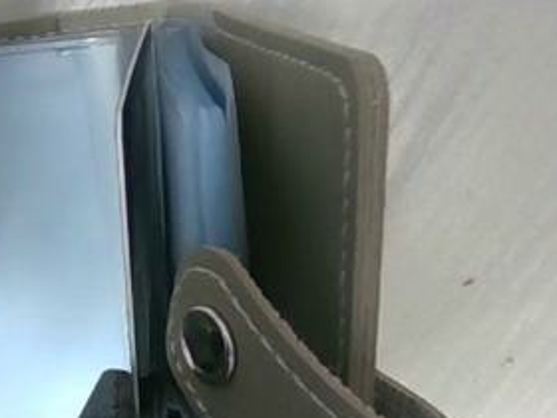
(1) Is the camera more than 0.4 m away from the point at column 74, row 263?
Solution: No.
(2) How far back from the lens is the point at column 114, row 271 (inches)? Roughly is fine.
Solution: 7 in.
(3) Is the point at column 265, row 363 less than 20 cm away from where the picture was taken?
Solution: Yes.
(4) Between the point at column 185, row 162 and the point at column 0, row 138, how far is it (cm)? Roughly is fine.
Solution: 6 cm.
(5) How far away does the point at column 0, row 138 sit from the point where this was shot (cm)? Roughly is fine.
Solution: 17 cm.
